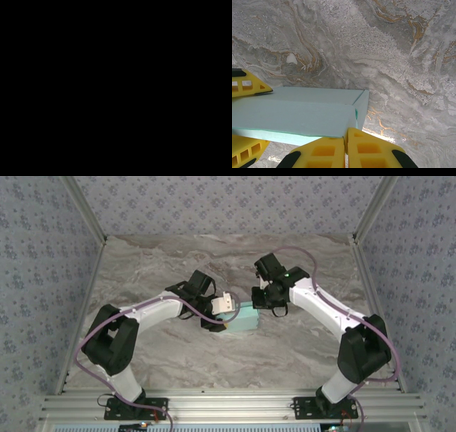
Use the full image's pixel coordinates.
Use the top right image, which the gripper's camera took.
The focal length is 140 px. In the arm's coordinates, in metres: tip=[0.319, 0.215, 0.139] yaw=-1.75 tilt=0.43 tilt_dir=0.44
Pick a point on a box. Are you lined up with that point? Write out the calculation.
Box: at (295, 116)
Where the gripper would land: (362, 106)
Error right in the picture ≈ -0.039 m
Error up in the picture ≈ 0.012 m (as if seen from straight overhead; perspective puts the point's pixel below the landing spot)
Picture right, in the arm's axes = (cos(yaw), sin(yaw)) = (cos(-1.75), sin(-1.75)) = (-0.178, -0.984)
Picture up, in the arm's axes = (-sin(yaw), cos(yaw)) = (0.984, -0.178)
Move = error right × picture right + error up × picture up = -0.039 × (-0.178, -0.984) + 0.012 × (0.984, -0.178) = (0.019, 0.036) m
Target = tip + move = (0.319, 0.215) + (0.019, 0.036) = (0.338, 0.251) m
Length of the move = √(0.019² + 0.036²) = 0.041 m
Lined up (within 0.02 m)? 0.041 ≥ 0.02, so no
